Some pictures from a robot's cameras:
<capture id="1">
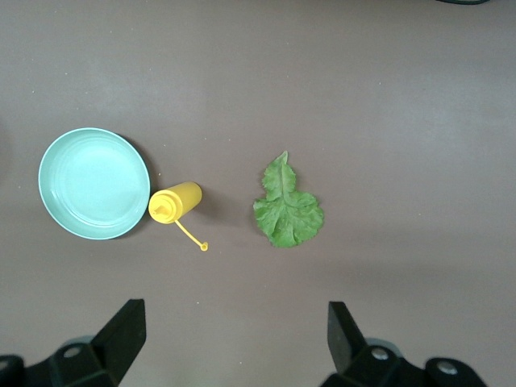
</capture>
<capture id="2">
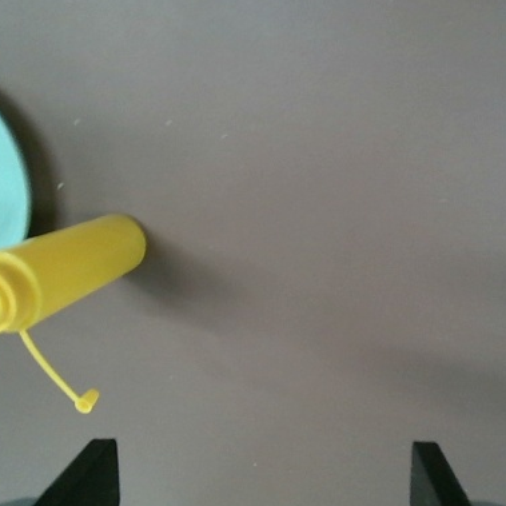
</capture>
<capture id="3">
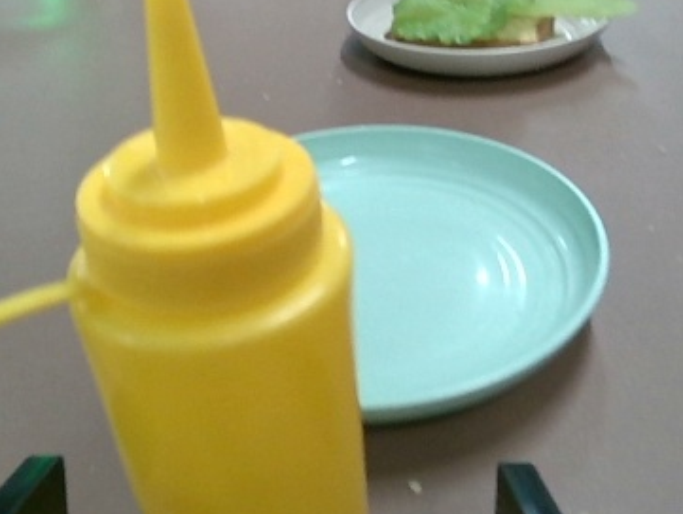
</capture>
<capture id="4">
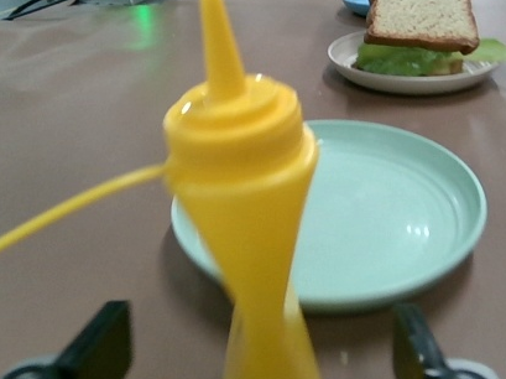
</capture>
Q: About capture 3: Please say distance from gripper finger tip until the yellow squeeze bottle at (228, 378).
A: Approx. 68 mm
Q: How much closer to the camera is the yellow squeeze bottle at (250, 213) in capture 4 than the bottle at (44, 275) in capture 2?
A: 183 mm
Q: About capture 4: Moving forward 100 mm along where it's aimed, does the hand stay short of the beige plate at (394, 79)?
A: Yes
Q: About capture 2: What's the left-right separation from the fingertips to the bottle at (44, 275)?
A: Left by 134 mm
